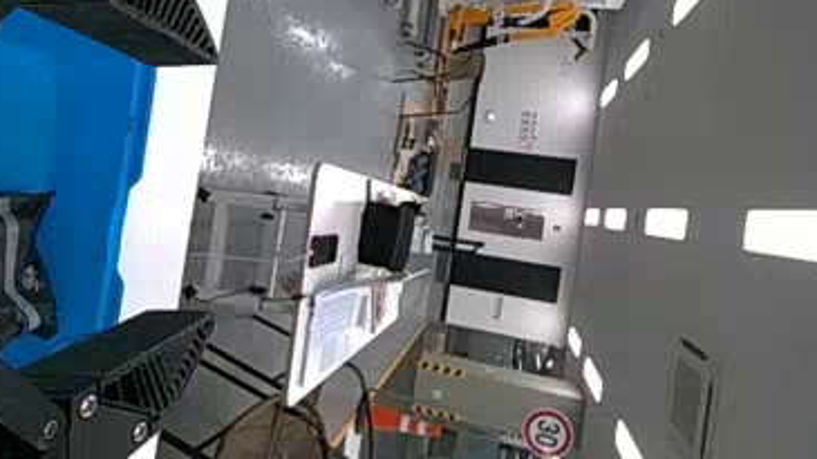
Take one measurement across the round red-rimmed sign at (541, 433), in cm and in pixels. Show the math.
Actual size ≈ 46.4 cm
Edges: (522, 433), (574, 433)
Apparent size = 574 - 522 = 52 px
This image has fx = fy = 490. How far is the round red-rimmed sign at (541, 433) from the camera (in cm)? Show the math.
Depth = focal length · actual size / apparent size = 490 · 46.4 / 52 = 437.2 cm
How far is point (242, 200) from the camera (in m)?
1.342
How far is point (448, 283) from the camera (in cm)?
906.3
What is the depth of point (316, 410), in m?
1.778
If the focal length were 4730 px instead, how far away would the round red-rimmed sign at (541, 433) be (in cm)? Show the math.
Depth = focal length · actual size / apparent size = 4730 · 46.4 / 52 = 4220.6 cm
